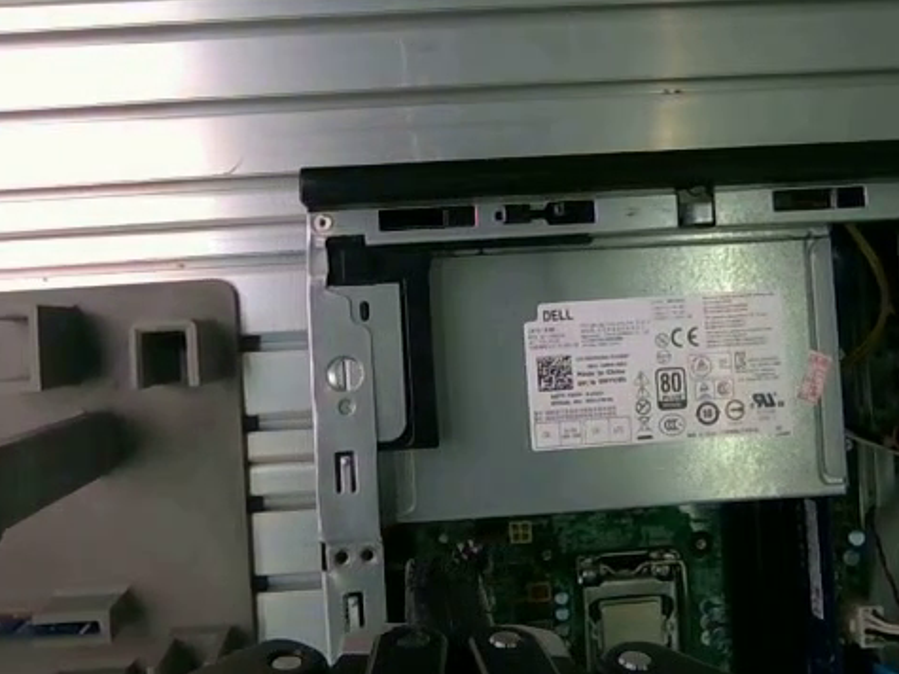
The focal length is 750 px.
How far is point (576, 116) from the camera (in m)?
0.379
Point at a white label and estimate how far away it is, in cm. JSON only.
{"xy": [691, 366], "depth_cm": 21.8}
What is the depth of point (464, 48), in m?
0.379
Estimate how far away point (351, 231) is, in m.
0.208
